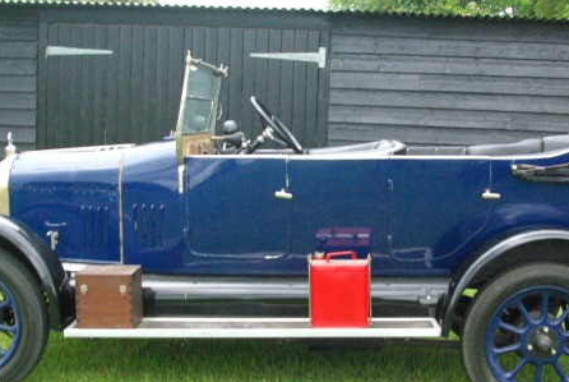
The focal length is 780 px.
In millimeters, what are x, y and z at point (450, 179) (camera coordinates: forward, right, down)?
(3981, 859, -59)

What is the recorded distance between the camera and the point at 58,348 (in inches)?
193

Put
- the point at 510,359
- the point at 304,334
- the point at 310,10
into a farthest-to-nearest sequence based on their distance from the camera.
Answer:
the point at 310,10 → the point at 510,359 → the point at 304,334

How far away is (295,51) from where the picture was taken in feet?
29.4

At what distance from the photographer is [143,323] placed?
3949 mm

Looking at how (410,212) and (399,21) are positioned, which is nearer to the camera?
(410,212)

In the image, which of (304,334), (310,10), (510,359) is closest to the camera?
(304,334)

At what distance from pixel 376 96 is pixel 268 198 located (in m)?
5.05

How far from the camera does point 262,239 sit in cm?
414

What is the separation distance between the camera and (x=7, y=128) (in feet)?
30.7

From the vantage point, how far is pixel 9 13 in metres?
9.30

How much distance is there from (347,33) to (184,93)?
4.82 m

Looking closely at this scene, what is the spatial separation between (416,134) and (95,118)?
12.3 feet

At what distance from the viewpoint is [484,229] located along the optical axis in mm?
4022

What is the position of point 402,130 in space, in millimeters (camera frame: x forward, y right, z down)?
(8915, 1358, -689)

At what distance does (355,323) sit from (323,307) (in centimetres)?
18

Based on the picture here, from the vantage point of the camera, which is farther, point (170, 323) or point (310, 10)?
point (310, 10)

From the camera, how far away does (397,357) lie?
189 inches

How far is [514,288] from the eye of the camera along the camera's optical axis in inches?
148

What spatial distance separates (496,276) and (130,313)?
185cm

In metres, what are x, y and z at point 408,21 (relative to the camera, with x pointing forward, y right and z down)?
(8.83, 1.41, -1.92)

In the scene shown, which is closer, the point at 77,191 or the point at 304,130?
the point at 77,191

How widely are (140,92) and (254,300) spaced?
558 centimetres
